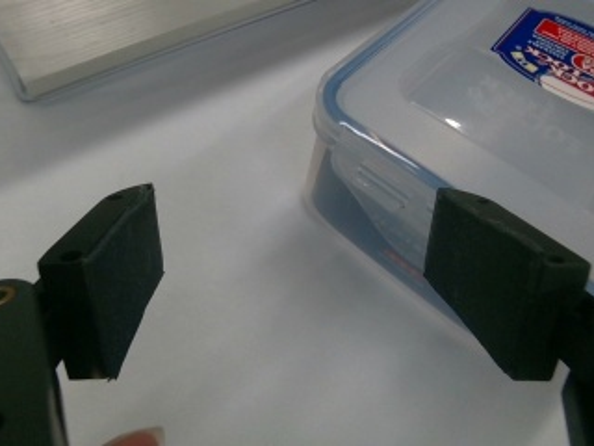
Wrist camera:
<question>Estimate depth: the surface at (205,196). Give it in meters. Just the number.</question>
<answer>0.190</answer>
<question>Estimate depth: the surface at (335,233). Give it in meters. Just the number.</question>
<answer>0.192</answer>
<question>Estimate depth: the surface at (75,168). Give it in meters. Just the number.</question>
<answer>0.187</answer>
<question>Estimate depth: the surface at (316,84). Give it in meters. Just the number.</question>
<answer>0.244</answer>
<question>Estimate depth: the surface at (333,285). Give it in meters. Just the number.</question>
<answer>0.178</answer>
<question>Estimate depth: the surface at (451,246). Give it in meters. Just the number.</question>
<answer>0.100</answer>
